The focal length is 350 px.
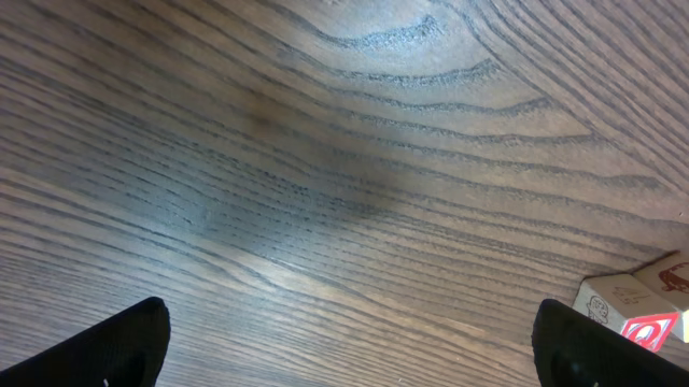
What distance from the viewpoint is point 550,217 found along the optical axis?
0.176 metres

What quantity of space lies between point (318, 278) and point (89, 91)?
12.0 centimetres

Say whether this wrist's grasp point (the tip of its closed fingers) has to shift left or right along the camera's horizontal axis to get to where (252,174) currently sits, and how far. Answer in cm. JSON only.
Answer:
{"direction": "left", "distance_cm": 3.7}

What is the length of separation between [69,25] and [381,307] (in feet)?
0.577

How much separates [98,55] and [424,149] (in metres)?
0.125

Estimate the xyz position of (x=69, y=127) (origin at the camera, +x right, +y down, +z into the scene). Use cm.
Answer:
(-10.0, -2.4, 12.6)

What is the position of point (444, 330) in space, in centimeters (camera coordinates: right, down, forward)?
(5.7, 7.9, 20.2)

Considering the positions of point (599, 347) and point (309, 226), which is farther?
point (309, 226)

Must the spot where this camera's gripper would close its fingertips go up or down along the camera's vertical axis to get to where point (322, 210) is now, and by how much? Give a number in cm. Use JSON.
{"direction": "up", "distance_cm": 2.7}

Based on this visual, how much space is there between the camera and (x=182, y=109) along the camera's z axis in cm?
12.9

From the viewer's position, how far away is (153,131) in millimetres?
131

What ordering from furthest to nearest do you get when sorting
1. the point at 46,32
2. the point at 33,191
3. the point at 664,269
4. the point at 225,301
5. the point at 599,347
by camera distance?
the point at 664,269, the point at 225,301, the point at 33,191, the point at 46,32, the point at 599,347

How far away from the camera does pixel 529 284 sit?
19.5 centimetres

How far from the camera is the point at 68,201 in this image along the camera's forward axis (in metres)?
0.138

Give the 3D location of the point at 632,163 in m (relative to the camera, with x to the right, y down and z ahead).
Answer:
(0.139, -0.015, 0.168)

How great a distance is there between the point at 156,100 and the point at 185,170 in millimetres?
28

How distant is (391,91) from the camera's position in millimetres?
136

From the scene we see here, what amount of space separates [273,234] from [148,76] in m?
0.079

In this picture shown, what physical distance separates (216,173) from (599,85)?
16.4 cm

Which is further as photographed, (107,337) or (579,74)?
(579,74)

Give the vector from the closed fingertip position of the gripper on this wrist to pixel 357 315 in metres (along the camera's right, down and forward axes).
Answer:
(0.007, 0.031, 0.092)

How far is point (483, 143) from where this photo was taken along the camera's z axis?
15.2 centimetres

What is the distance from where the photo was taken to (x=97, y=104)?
0.406 feet

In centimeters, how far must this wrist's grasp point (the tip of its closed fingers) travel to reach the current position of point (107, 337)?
5.4

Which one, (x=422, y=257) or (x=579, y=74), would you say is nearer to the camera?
(x=579, y=74)

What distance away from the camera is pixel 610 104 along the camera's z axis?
0.498 feet

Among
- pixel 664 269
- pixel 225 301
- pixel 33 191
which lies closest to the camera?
pixel 33 191
